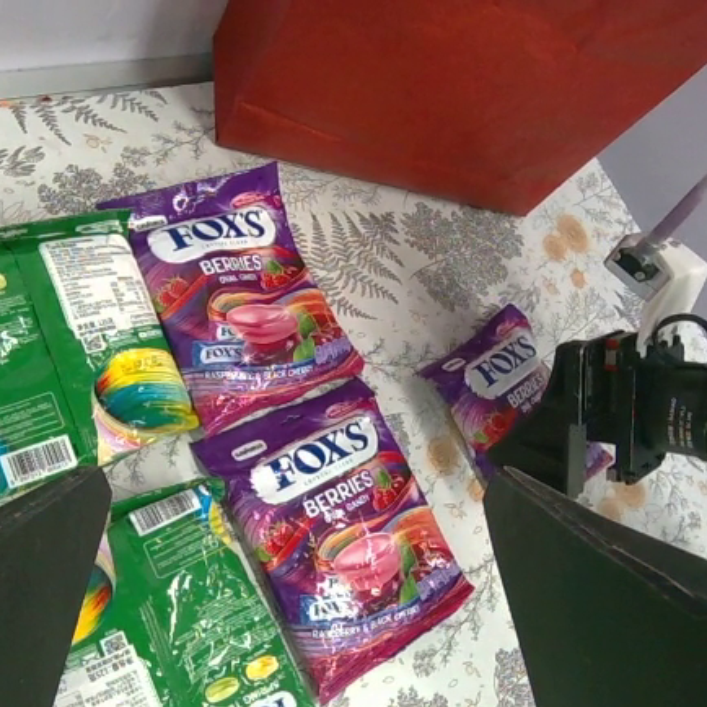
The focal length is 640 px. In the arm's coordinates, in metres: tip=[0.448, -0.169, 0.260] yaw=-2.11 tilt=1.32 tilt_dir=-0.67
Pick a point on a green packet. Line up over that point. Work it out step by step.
Green packet: pixel (181, 685)
Spot straight below the gripper: (121, 583)
Error right in the picture ≈ 0.037 m
Error up in the picture ≈ -0.048 m
Picture right, in the arm's axes = (cos(yaw), sin(yaw)) = (cos(-2.11), sin(-2.11)) = (-0.513, -0.858)
Picture up, in the arm's axes = (-sin(yaw), cos(yaw)) = (0.858, -0.513)
Move = error right * picture right + error up * picture up = 0.037 * (-0.513, -0.858) + (-0.048) * (0.858, -0.513) = (-0.060, -0.007) m
Target = tip + move = (0.448, -0.169) + (-0.060, -0.007) = (0.388, -0.176) m
Distance to move = sqrt((-0.060)^2 + (-0.007)^2) = 0.060 m
Already lined up (within 0.02 m)? 0.060 >= 0.02, so no
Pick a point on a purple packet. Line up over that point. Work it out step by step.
Purple packet: pixel (336, 522)
Spot straight below the gripper: (121, 583)
Error right in the picture ≈ 0.131 m
Error up in the picture ≈ 0.047 m
Picture right, in the arm's axes = (cos(yaw), sin(yaw)) = (cos(-2.11), sin(-2.11)) = (-0.513, -0.858)
Picture up, in the arm's axes = (-sin(yaw), cos(yaw)) = (0.858, -0.513)
Move = error right * picture right + error up * picture up = 0.131 * (-0.513, -0.858) + 0.047 * (0.858, -0.513) = (-0.027, -0.137) m
Target = tip + move = (0.448, -0.169) + (-0.027, -0.137) = (0.421, -0.306) m
Distance to move = sqrt((-0.027)^2 + (-0.137)^2) = 0.140 m
Already lined up (within 0.02 m)? 0.140 >= 0.02, so no
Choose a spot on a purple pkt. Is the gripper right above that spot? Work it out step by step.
Purple pkt: pixel (492, 378)
Spot straight below the gripper: (121, 583)
Error right in the picture ≈ 0.262 m
Error up in the picture ≈ 0.168 m
Picture right, in the arm's axes = (cos(yaw), sin(yaw)) = (cos(-2.11), sin(-2.11)) = (-0.513, -0.858)
Picture up, in the arm's axes = (-sin(yaw), cos(yaw)) = (0.858, -0.513)
Move = error right * picture right + error up * picture up = 0.262 * (-0.513, -0.858) + 0.168 * (0.858, -0.513) = (0.010, -0.311) m
Target = tip + move = (0.448, -0.169) + (0.010, -0.311) = (0.458, -0.480) m
Distance to move = sqrt(0.010^2 + (-0.311)^2) = 0.311 m
Lined up (within 0.02 m)? 0.311 >= 0.02, so no
